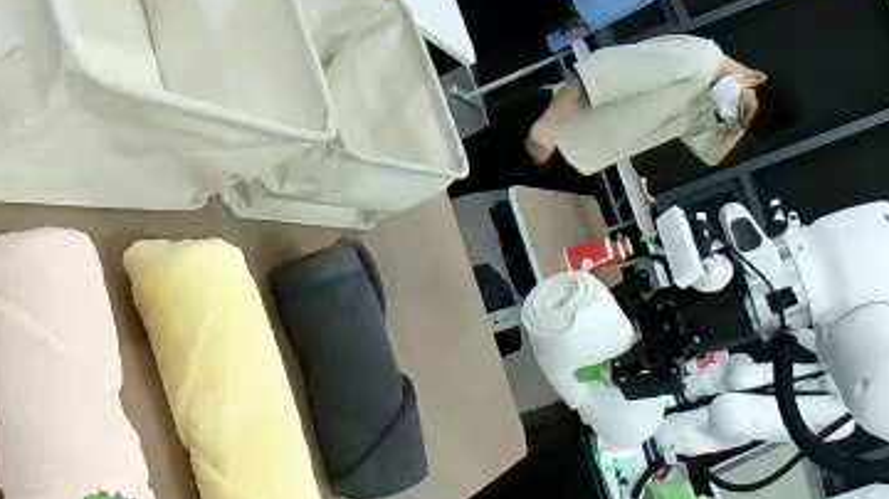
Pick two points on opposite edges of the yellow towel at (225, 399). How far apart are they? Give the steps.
Physical size ≈ 7.8 cm
Edges: (173, 417), (288, 379)
Size in pixels = √((288 − 173)² + (417 − 379)²) = 121 px
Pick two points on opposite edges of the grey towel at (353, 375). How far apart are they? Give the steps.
Physical size ≈ 20.2 cm
Edges: (318, 252), (388, 494)
Size in pixels = √((388 − 318)² + (494 − 252)²) = 252 px
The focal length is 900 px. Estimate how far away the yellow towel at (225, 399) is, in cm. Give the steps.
Depth = focal length × physical size ÷ size in pixels = 900 × 7.8 ÷ 121 = 58.0 cm
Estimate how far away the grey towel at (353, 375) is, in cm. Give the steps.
Depth = focal length × physical size ÷ size in pixels = 900 × 20.2 ÷ 252 = 72.1 cm
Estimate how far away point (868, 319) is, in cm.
70.9
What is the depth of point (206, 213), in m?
0.697
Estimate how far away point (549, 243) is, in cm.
217.2
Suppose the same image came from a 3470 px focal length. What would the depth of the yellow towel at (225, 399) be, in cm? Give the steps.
Depth = focal length × physical size ÷ size in pixels = 3470 × 7.8 ÷ 121 = 223.7 cm
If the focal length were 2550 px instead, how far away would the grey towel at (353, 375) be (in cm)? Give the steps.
Depth = focal length × physical size ÷ size in pixels = 2550 × 20.2 ÷ 252 = 204.4 cm
